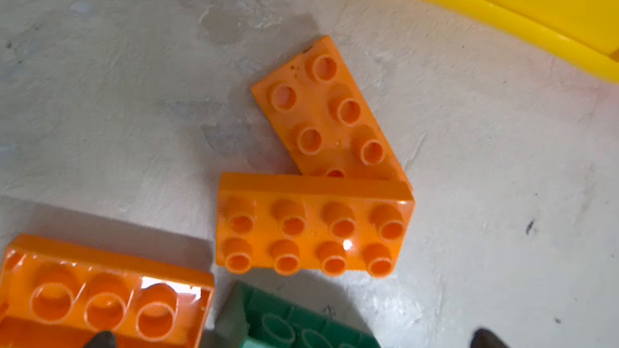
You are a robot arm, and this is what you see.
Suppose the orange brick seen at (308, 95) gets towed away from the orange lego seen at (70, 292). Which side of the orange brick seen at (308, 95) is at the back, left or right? Left
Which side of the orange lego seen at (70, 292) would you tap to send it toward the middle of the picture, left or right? Left
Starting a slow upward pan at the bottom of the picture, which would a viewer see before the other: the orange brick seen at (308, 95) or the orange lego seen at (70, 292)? The orange lego
